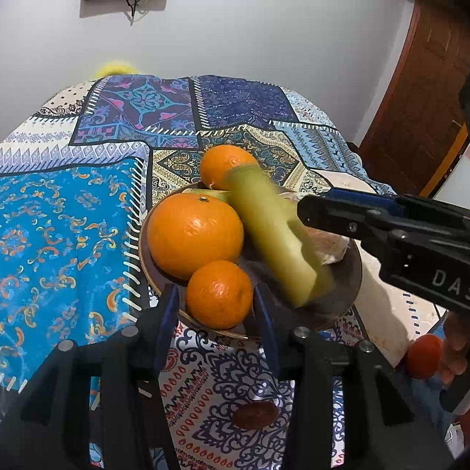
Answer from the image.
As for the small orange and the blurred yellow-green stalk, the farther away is the blurred yellow-green stalk.
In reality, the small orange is 3.4 cm wide.
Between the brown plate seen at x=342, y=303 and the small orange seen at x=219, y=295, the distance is 9.9 cm.
